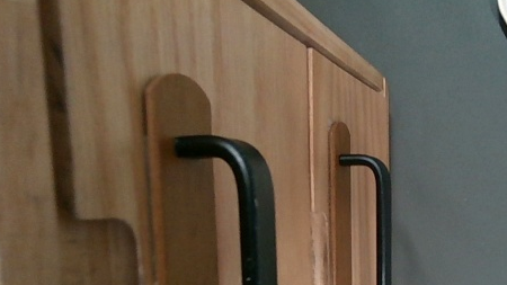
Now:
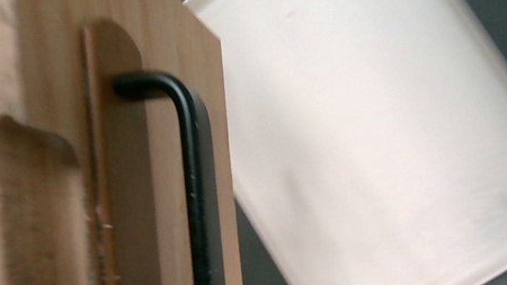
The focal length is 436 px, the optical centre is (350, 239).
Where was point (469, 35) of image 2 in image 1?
out of view
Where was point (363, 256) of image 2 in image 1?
out of view
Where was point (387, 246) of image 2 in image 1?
out of view
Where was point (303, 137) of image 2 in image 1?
out of view
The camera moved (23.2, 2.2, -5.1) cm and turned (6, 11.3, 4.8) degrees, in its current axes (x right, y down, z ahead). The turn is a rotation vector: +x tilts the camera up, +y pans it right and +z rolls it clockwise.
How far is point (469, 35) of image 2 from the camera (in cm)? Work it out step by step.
In image 1: out of view, so can't triangulate
Estimated depth ≈ 39.0 cm
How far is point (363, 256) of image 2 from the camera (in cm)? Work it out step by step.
In image 1: out of view, so can't triangulate
Estimated depth ≈ 41.4 cm
